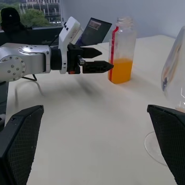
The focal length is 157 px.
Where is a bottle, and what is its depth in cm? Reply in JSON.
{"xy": [122, 49], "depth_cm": 38.7}
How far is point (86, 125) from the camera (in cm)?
30.5
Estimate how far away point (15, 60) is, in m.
0.31
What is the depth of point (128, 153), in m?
0.25
